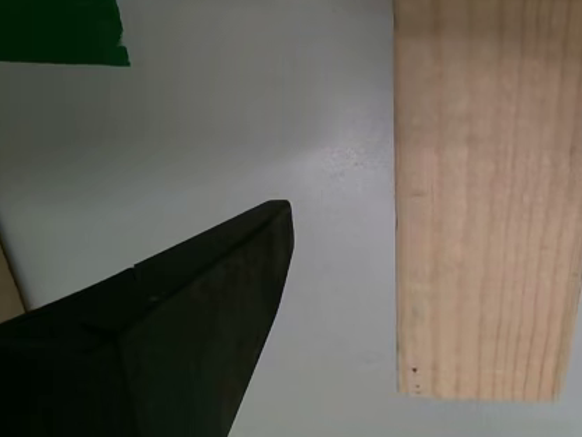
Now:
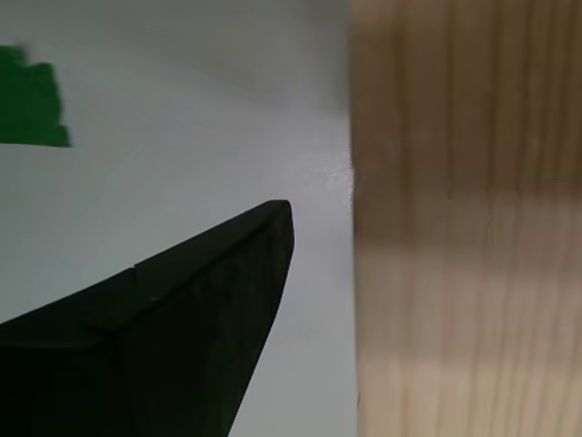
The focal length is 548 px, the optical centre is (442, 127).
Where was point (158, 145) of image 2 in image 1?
[205, 61]
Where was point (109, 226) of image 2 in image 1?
[163, 140]
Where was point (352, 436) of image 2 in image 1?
[383, 334]
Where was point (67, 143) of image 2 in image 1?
[127, 62]
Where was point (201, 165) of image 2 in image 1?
[244, 78]
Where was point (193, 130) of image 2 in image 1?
[236, 45]
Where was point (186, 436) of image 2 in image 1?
on the gripper
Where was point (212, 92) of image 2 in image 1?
[253, 9]
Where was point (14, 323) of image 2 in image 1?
on the gripper
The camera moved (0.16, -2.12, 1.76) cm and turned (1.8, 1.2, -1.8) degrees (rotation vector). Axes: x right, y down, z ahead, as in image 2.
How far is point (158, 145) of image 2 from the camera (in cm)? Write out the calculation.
Match in image 1: (205, 61)
Lens distortion: small
With the camera's turn undone = (205, 61) rotated by (-1.8, -1.2, 1.8) degrees = (194, 70)
Parallax in y = 70 - 145 = -75 px
Pixels from centre = 70 - 127 = -57 px
Depth = (focal length * move down - pixels from centre * move ahead) / parallax = (548 * (-2.12) - (-57) * 1.76) / (-75) = (-1161.76 - (-100.32)) / (-75) = -1061.44 / (-75) = 14.2 cm
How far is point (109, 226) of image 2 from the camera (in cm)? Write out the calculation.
Match in image 1: (163, 140)
Lens distortion: small
With the camera's turn undone = (163, 140) rotated by (-1.8, -1.2, 1.8) degrees = (148, 148)
Parallax in y = 148 - 226 = -78 px
Pixels from centre = 148 - 127 = 21 px
Depth = (focal length * move down - pixels from centre * move ahead) / parallax = (548 * (-2.12) - 21 * 1.76) / (-78) = (-1161.76 - 36.96) / (-78) = -1198.72 / (-78) = 15.4 cm
